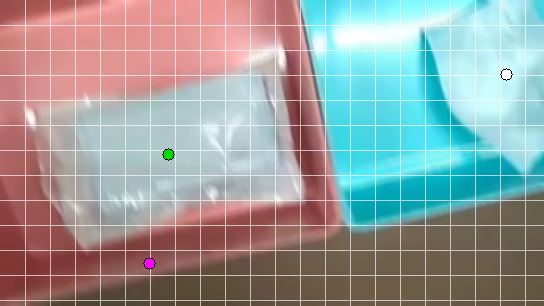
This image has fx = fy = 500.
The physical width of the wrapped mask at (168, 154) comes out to 116mm.
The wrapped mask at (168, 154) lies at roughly 463mm from the camera.
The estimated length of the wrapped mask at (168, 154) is 254mm.
